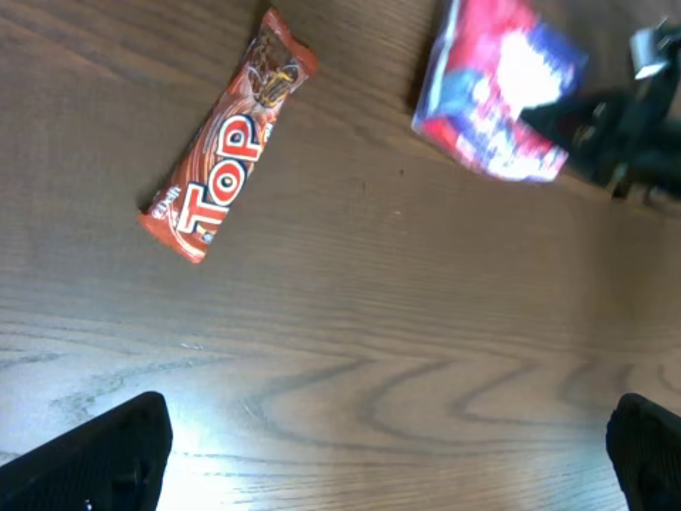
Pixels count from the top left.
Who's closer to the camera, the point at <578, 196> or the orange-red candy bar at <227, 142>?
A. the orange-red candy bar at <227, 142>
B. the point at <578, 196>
A
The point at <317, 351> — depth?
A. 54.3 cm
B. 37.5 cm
B
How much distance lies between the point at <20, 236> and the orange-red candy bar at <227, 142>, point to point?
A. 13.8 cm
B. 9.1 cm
A
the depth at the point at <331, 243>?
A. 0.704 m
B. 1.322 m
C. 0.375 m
C
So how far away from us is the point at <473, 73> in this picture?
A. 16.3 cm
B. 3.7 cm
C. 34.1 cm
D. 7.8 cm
C
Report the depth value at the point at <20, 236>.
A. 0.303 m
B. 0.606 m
A
